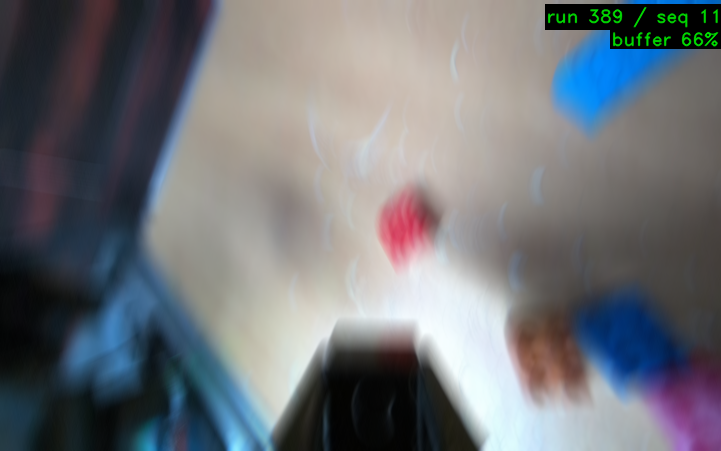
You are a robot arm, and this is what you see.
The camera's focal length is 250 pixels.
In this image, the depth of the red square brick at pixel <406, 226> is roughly 18.0cm.
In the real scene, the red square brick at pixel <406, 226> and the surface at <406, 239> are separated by 0.8cm, point to point.
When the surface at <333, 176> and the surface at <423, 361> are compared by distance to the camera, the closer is the surface at <423, 361>.
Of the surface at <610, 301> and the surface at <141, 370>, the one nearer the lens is the surface at <610, 301>.
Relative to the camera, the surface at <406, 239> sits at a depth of 17.9cm.
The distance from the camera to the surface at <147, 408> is 26.4cm.
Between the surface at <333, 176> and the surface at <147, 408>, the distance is 29.9cm.
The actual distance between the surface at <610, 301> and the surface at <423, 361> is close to 12.9cm.
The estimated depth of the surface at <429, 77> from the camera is 20.1cm.
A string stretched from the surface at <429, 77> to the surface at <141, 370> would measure 42.5cm.
